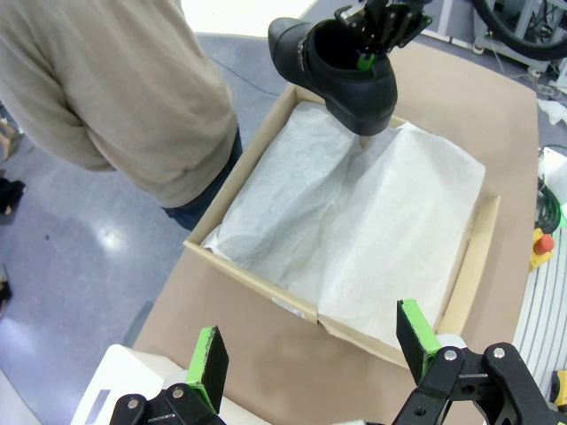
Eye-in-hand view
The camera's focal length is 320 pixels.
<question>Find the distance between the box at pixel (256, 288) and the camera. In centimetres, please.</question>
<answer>41.0 centimetres</answer>
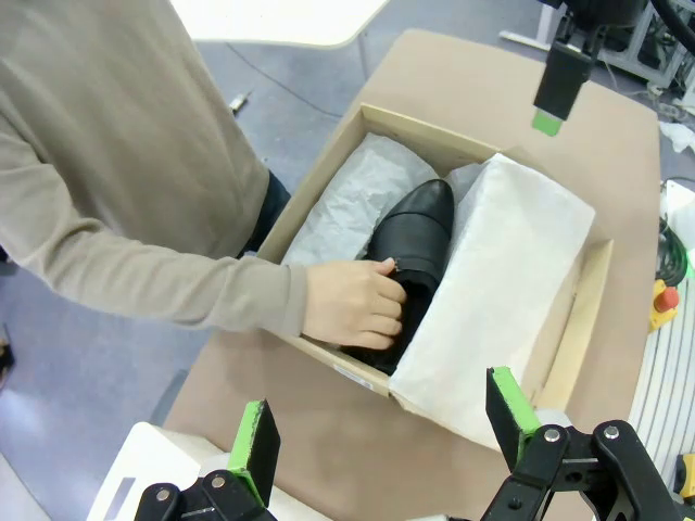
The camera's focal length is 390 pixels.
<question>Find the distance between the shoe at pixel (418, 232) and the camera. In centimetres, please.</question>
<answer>46.7 centimetres</answer>
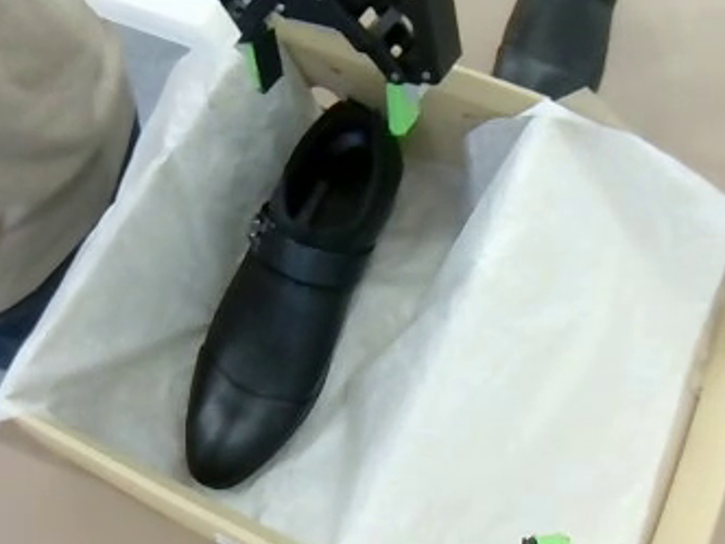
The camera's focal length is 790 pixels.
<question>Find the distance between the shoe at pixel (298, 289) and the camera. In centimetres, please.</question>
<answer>48.7 centimetres</answer>
